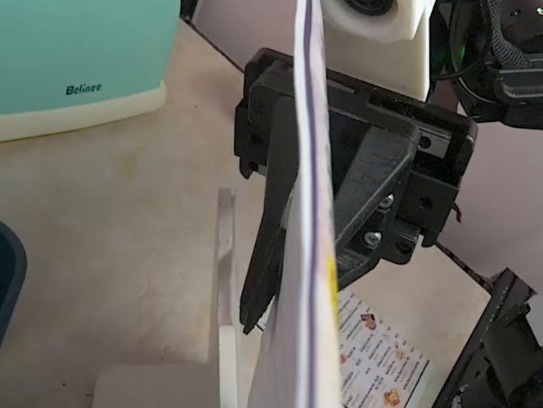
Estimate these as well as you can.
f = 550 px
Operator: What depth does the camera see the spot at (406,378) at, in meters? Return JSON.
Robot: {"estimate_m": 0.608}
Operator: Distance to the spot at (426,201) exceeds distance to the spot at (372,23) by how much, in meters? Return JSON.
Robot: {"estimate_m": 0.066}
Operator: Please tell me whether the spot at (419,161) or the spot at (370,329) is farther from the camera. Return JSON.
Robot: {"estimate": "spot at (370,329)"}
Operator: I want to know how far the spot at (398,179) is from the spot at (419,161). (in meters) Return JSON.
Robot: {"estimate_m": 0.030}
Operator: How far is it from the spot at (370,329) over to the spot at (406,378), in meters? Return JSON.
Robot: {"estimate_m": 0.065}
